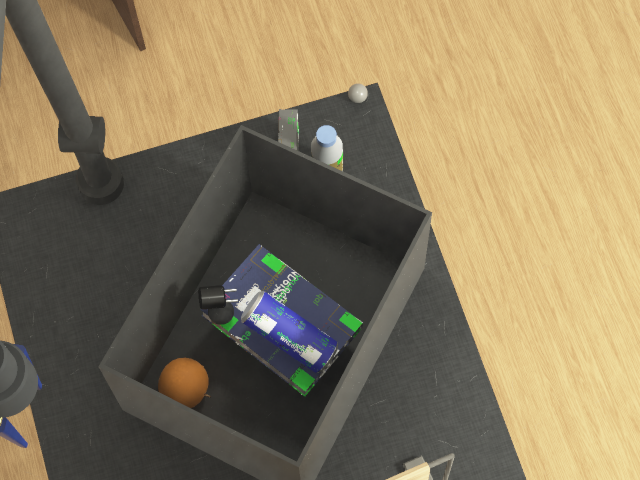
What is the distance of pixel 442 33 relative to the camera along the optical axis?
324.4 cm

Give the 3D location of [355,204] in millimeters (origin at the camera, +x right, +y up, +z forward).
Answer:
(51, 51, 2060)

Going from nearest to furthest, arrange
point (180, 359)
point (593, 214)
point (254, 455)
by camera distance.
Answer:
point (254, 455)
point (180, 359)
point (593, 214)

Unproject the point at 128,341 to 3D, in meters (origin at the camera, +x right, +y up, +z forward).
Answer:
(-0.262, -0.139, 1.949)

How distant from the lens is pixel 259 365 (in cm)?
211.4

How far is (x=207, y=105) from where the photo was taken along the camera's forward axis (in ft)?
10.451

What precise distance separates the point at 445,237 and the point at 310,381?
3.650ft

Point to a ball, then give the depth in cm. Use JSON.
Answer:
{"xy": [221, 314], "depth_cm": 199.9}

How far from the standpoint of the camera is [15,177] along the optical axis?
3128 mm

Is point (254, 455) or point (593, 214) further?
point (593, 214)

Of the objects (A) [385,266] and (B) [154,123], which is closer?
(A) [385,266]

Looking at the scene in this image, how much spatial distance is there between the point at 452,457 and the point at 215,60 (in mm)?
1704

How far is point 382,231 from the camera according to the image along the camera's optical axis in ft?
6.896

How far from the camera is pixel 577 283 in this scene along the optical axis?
3.012 metres

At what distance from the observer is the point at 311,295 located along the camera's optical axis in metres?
2.050

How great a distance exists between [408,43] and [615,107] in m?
0.485

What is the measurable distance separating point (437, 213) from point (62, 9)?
39.10 inches

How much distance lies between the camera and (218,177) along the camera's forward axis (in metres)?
2.010
